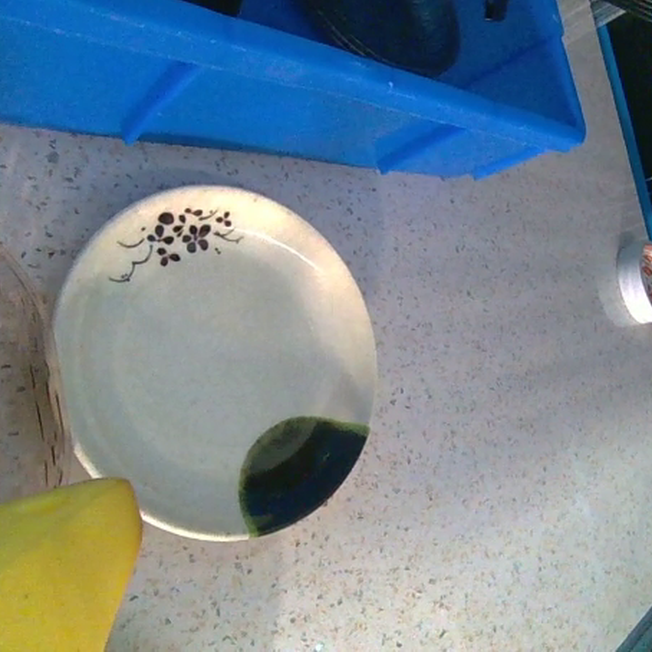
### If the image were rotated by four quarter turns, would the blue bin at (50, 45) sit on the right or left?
left

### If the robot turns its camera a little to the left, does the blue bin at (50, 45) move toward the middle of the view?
yes

